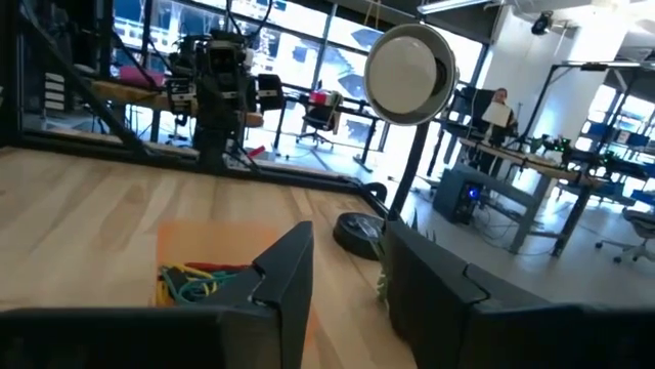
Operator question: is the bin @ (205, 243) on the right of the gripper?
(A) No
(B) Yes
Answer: A
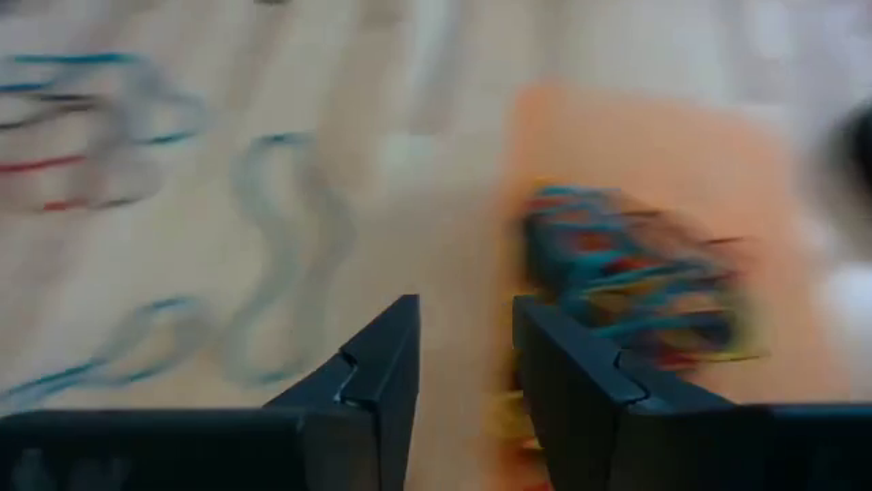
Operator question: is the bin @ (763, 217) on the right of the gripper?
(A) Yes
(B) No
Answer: A
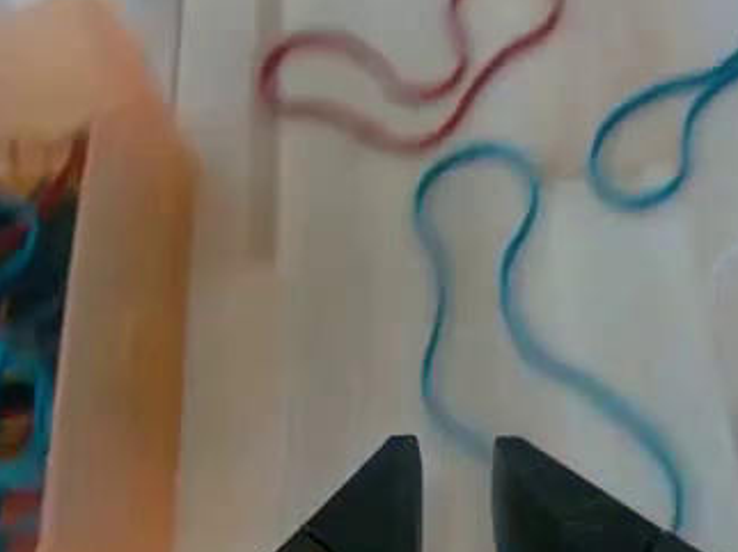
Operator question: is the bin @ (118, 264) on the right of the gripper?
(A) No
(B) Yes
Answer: A
